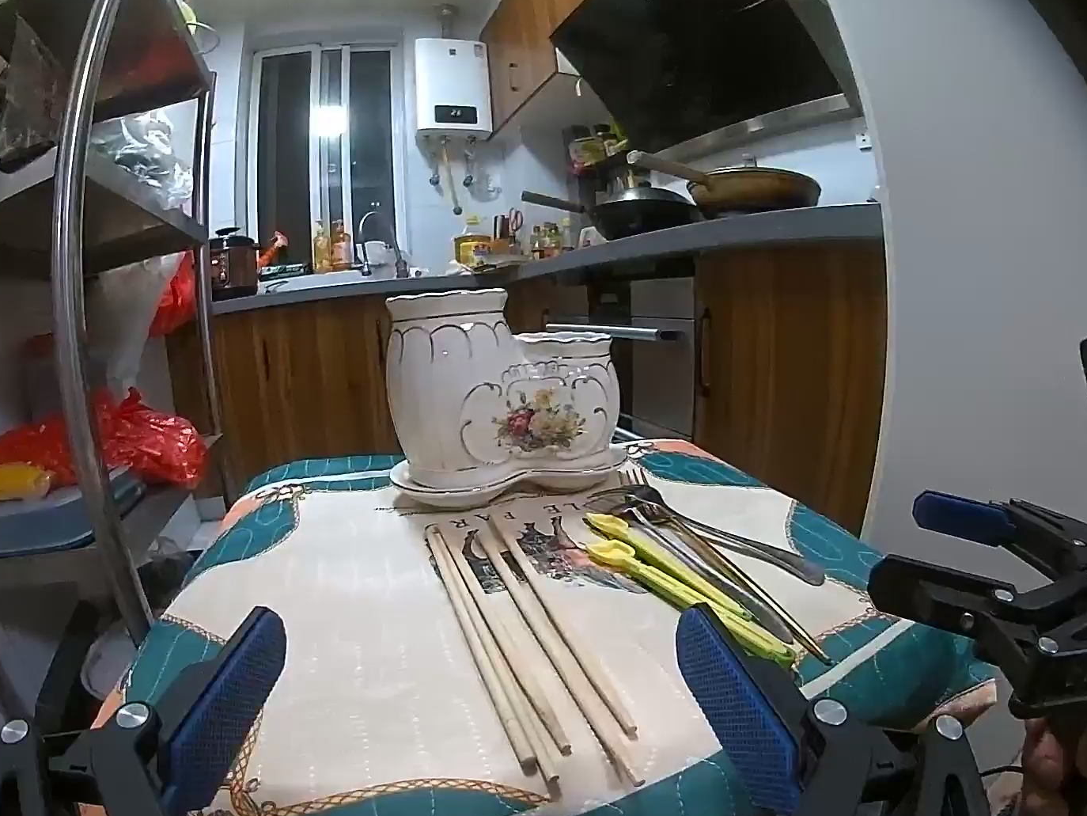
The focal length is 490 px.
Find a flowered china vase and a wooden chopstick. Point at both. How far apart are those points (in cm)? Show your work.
Flowered china vase: at (484, 403), depth ≈ 31.4 cm
Wooden chopstick: at (594, 671), depth ≈ 17.8 cm
Offset across the image ≈ 13.1 cm
Depth offset = 31.4 − 17.8 = 13.6 cm
Distance = √(offset across the image² + depth offset²) = √(13.1² + 13.6²) = 18.9 cm
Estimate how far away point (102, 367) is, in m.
0.700
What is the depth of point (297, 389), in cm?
160.8
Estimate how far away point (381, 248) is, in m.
2.007
